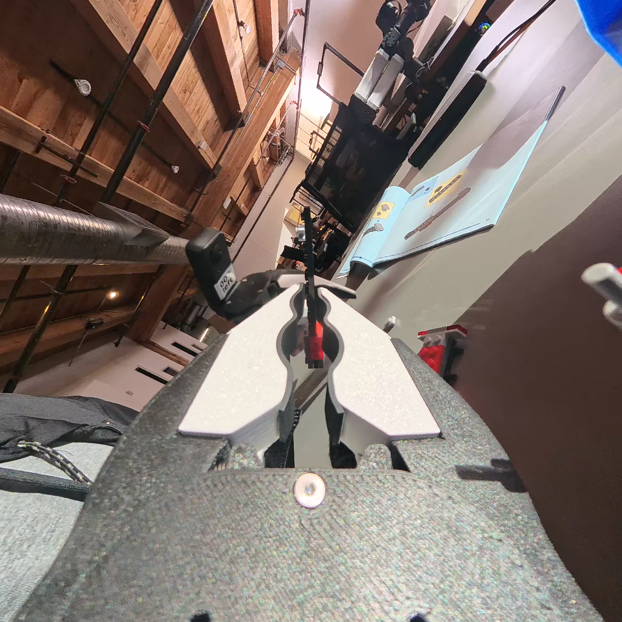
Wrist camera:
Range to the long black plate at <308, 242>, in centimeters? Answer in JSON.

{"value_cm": 13.5}

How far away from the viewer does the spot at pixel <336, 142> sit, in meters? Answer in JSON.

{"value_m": 1.289}

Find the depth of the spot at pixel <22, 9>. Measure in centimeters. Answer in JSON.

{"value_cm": 187.3}

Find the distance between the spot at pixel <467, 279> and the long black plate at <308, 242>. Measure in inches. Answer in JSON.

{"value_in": 4.7}

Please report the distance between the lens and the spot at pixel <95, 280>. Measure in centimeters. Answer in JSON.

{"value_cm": 419.2}

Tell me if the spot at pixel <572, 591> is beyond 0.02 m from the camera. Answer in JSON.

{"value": true}

